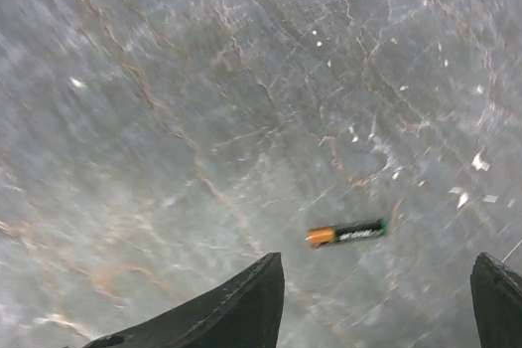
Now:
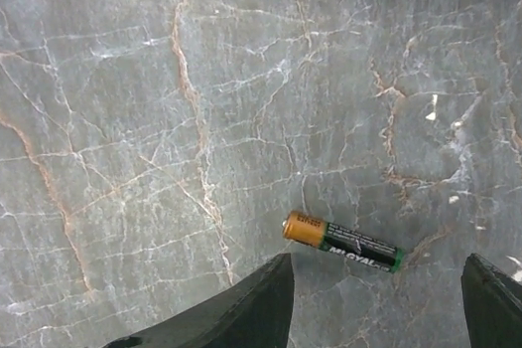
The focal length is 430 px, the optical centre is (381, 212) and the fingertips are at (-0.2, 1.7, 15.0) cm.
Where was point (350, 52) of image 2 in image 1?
[293, 131]
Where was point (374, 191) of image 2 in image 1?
[348, 195]
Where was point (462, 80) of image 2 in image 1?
[360, 112]
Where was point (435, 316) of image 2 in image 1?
[429, 250]
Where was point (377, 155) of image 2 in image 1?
[338, 175]
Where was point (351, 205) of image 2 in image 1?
[339, 210]
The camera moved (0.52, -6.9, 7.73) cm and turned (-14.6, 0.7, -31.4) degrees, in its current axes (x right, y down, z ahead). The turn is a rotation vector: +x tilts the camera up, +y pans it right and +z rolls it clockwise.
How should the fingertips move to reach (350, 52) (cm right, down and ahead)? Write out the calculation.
In image 1: (293, 131)
Lens distortion: small
Corrected for the turn = (293, 131) rotated by (14.6, -0.7, 31.4) degrees = (371, -26)
Shift in y = -26 - 52 = -78 px
Pixels from centre = -26 - 212 = -238 px
Depth = (focal length * move down - pixels from centre * move ahead) / shift = (430 * (-6.9) - (-238) * 7.73) / (-78) = (-2967 - (-1839.74)) / (-78) = -1127.26 / (-78) = 14.5 cm
Right of the camera = (x - centre x) * depth / focal length = (350 - 381) * 14.5 / 430 = -1.0 cm
Down from the camera = (y - centre y) * depth / focal length = (52 - 212) * 14.5 / 430 = -5.4 cm
Offset = (right, down, depth) - fingertips = (-1.0, -5.4, 14.5) - (-0.2, 1.7, 15.0) = (-0.8, -7.1, -0.5) cm
If I closed now, would that point be between the fingertips? no
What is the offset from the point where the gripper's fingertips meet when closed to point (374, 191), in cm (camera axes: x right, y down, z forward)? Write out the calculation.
In image 1: (348, 195)
Lens distortion: small
Corrected for the turn = (348, 195) rotated by (14.6, -0.7, 31.4) degrees = (386, 70)
Shift in y = 70 - 191 = -121 px
Pixels from centre = 70 - 212 = -142 px
Depth = (focal length * move down - pixels from centre * move ahead) / shift = (430 * (-6.9) - (-142) * 7.73) / (-121) = (-2967 - (-1097.66)) / (-121) = -1869.34 / (-121) = 15.4 cm
Right of the camera = (x - centre x) * depth / focal length = (374 - 381) * 15.4 / 430 = -0.3 cm
Down from the camera = (y - centre y) * depth / focal length = (191 - 212) * 15.4 / 430 = -0.8 cm
Offset = (right, down, depth) - fingertips = (-0.3, -0.8, 15.4) - (-0.2, 1.7, 15.0) = (-0.1, -2.5, 0.4) cm
If I closed now, would that point be between the fingertips? no
